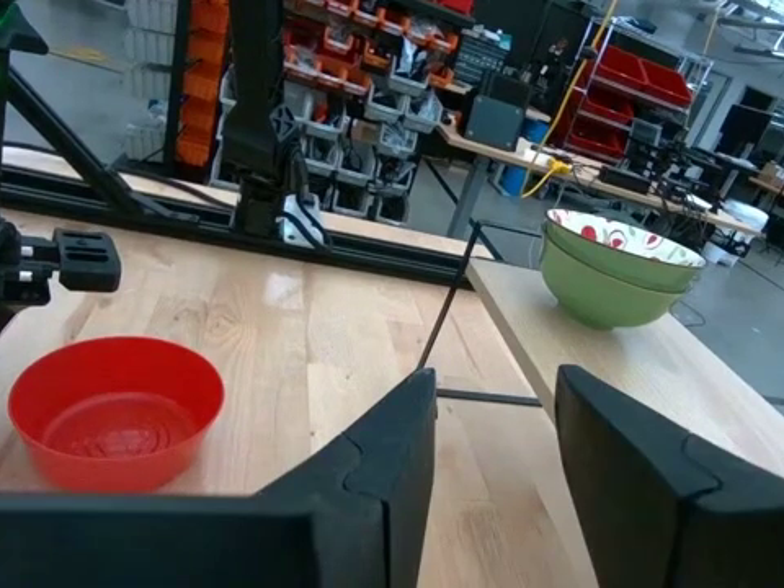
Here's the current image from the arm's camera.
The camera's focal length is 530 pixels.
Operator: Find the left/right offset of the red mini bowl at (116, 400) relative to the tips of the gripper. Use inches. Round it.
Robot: 10 inches left.
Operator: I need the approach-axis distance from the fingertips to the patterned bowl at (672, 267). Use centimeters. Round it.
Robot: Roughly 22 centimeters.
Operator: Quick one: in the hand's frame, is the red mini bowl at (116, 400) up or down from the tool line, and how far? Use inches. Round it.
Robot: You'd move 6 inches down.
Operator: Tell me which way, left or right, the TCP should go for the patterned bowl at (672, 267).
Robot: Looks like right.
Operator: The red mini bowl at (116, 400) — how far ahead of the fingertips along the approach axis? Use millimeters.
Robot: Roughly 232 millimeters ahead of the tips.
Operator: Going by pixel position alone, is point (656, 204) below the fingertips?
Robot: No.
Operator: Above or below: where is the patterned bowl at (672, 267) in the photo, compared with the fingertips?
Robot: In the photo, the patterned bowl at (672, 267) is above the fingertips.
